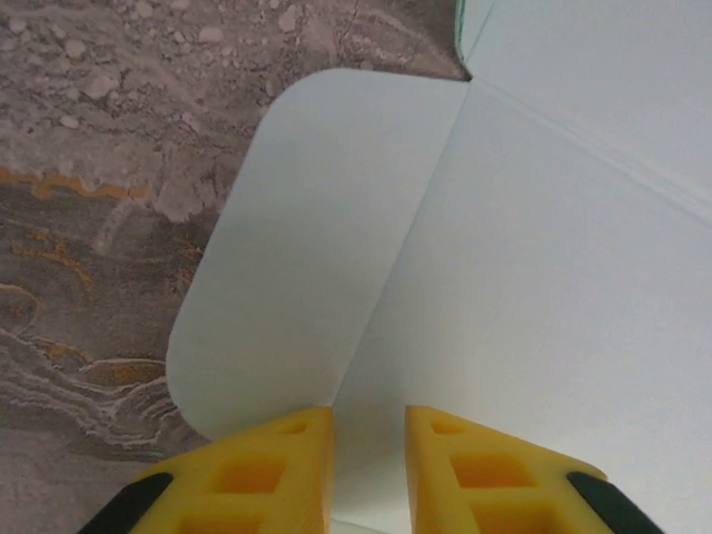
What distance separates point (x=537, y=349) from the camera?
a. 156 millimeters
b. 106 millimeters
b
How far off is point (x=43, y=342) from whoever took this picture?
a. 46 millimeters
b. 25 millimeters
c. 14 millimeters
d. 83 millimeters
d
Kindly provide the distance between point (x=537, y=349) and point (x=43, y=342).
a. 65 millimeters
b. 177 millimeters
c. 107 millimeters
d. 39 millimeters
c
Check: point (x=75, y=480) nearer than 40 millimeters to camera?
a. Yes
b. No
b
Estimate the distance from the camera to point (x=228, y=261).
a. 129 millimeters
b. 62 millimeters
c. 186 millimeters
d. 89 millimeters
d
How far is point (x=228, y=261) from point (x=75, y=480)?
a. 85 millimeters
b. 53 millimeters
b
